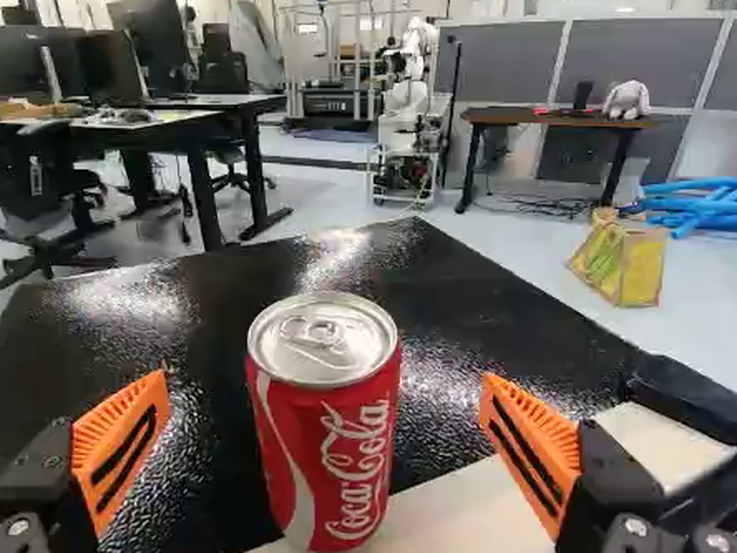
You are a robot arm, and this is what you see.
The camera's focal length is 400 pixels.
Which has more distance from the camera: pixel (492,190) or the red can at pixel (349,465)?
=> pixel (492,190)
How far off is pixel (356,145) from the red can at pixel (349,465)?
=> 512cm
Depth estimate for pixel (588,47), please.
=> 289cm
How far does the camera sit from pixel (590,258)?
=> 209cm
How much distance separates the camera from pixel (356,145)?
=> 498cm
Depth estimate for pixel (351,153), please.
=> 458cm
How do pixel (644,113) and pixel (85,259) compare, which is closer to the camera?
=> pixel (85,259)
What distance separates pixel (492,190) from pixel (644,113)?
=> 100cm
